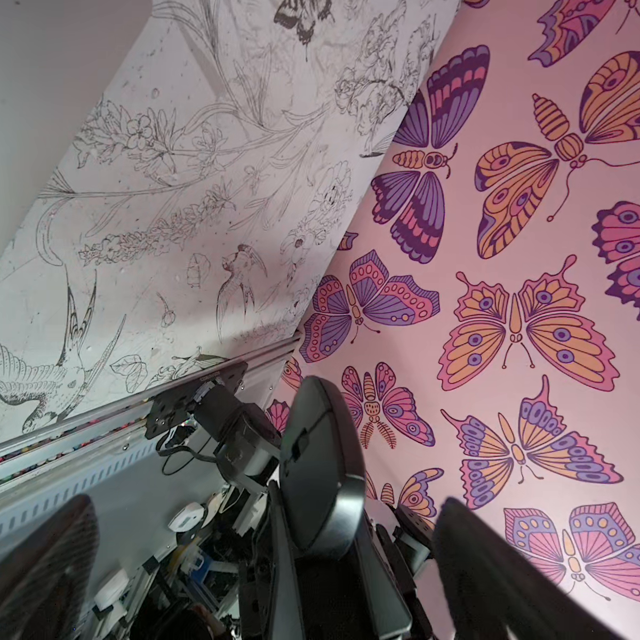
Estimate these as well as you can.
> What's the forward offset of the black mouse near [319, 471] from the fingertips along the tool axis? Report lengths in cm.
Roughly 4.6 cm
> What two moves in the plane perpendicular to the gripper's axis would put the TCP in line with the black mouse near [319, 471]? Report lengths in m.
Right by 0.021 m, down by 0.037 m
